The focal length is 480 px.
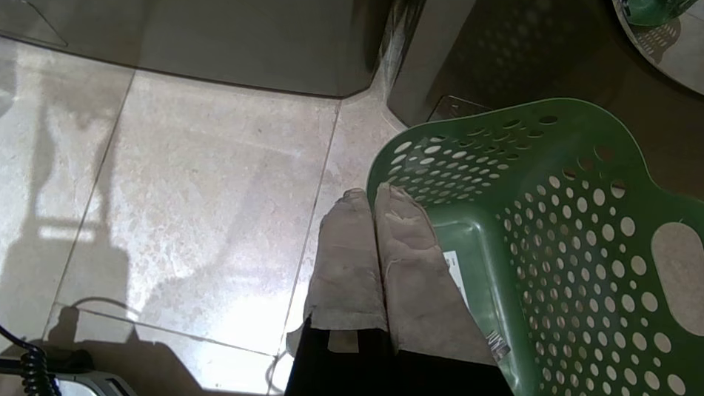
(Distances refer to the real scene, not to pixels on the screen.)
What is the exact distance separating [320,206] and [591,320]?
15.53 inches

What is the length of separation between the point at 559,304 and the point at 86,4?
0.718 meters

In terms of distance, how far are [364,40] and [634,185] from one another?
35.6 centimetres

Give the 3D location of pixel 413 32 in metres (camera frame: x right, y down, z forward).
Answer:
(0.072, -0.200, 0.591)

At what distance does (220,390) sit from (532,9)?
606 mm

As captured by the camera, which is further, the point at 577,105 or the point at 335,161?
the point at 335,161

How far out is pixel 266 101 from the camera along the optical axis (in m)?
0.774

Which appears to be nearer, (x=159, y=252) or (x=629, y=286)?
(x=629, y=286)

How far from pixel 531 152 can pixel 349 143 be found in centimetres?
29.7

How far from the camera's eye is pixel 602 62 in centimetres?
50.2

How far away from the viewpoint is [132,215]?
0.708 meters

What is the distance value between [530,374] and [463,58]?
1.477 feet

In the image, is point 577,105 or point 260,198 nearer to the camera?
point 577,105

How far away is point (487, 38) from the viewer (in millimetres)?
528

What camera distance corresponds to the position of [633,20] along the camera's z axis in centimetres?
43.3

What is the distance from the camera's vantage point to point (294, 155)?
755 mm

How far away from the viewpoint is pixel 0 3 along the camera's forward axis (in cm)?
64.4

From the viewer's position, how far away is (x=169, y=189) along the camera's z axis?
0.723 m

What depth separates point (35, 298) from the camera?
0.665m

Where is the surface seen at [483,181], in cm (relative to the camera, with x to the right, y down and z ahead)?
(17.0, -2.1, 64.1)

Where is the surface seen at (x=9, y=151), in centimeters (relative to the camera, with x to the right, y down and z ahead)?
(-53.1, -7.2, 71.4)
